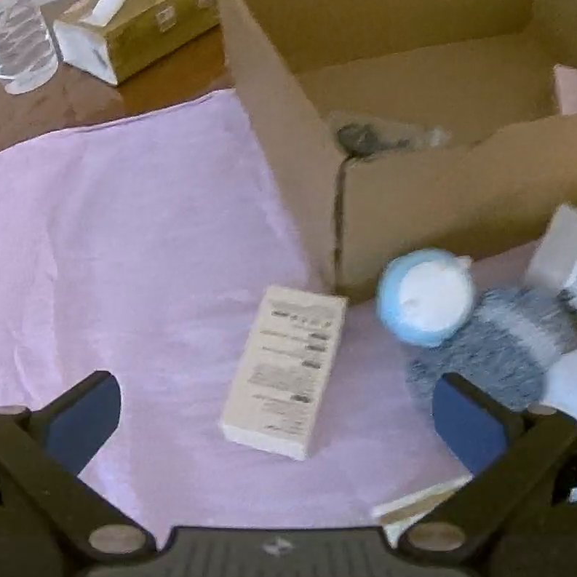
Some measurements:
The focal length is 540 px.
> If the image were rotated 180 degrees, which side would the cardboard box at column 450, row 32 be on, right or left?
Left
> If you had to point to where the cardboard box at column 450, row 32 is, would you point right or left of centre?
Right
